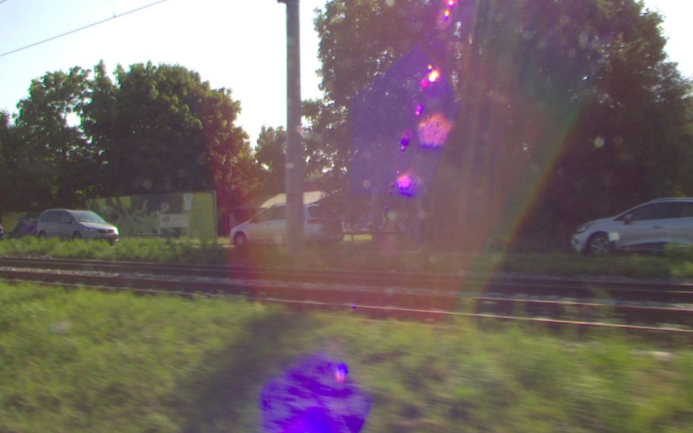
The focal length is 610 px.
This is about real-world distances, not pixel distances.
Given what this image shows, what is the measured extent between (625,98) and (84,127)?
49.5m

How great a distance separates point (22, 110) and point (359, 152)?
133 feet

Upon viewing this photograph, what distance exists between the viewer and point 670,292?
8.89m

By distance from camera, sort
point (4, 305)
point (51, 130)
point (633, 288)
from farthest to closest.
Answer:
point (51, 130)
point (633, 288)
point (4, 305)

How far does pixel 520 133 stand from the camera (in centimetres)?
1937

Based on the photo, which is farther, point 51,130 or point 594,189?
point 51,130

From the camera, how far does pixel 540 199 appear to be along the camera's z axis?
18.6m

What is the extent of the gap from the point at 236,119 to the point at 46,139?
1776 cm

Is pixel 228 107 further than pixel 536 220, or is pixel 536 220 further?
pixel 228 107

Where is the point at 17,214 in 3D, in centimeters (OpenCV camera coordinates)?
(-2574, -16, 4919)

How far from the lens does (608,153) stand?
20.1 meters

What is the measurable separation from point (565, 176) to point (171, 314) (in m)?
15.0

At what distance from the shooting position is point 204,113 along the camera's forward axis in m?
57.4

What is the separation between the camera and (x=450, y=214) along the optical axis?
66.9 ft

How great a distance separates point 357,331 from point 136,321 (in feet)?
7.30

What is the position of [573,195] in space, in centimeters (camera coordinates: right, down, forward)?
(723, -64, 1924)

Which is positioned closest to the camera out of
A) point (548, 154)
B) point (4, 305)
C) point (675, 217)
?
point (4, 305)

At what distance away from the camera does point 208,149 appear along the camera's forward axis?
182 feet

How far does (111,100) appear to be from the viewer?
177 feet

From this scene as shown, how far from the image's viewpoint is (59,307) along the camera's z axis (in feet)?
20.5

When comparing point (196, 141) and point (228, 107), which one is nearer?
point (196, 141)

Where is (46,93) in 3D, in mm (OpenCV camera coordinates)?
(-24623, -9726, 51852)

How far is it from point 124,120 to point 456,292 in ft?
160
